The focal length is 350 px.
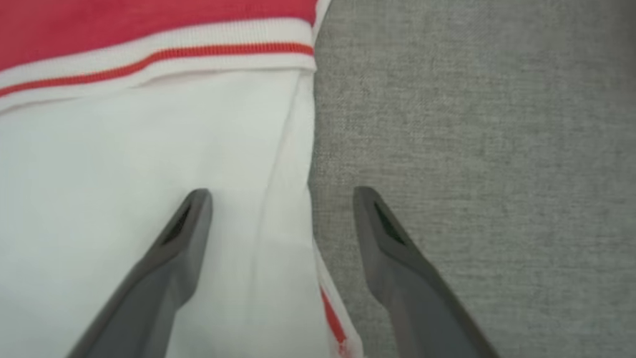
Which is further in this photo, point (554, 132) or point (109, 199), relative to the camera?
point (554, 132)

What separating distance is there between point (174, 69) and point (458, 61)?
0.097 metres

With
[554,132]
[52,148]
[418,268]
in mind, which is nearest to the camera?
[418,268]

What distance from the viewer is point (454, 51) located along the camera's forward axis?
0.130 meters

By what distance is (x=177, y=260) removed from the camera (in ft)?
0.251

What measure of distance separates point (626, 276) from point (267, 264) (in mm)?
117

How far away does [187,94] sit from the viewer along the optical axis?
0.108 meters

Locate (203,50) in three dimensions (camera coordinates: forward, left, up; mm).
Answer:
(106, 36, 40)

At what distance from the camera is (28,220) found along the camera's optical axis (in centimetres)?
10.1

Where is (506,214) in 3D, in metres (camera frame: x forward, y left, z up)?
(0.124, -0.061, -0.011)

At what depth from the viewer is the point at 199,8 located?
10.8cm

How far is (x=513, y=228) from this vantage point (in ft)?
0.407

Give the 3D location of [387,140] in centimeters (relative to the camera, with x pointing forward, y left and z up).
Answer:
(12.2, -2.3, 1.3)

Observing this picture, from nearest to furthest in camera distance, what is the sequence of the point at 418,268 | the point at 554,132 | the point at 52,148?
the point at 418,268 < the point at 52,148 < the point at 554,132

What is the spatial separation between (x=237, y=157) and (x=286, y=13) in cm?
4.8

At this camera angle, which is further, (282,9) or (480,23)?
(480,23)

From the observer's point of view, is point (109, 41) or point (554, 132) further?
point (554, 132)

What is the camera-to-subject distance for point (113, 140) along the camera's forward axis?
106 millimetres

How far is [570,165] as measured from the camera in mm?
129

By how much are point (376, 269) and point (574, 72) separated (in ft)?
0.349

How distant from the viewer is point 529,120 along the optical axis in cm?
12.9

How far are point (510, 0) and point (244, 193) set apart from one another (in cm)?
12.0

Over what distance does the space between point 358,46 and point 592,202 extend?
0.094 metres
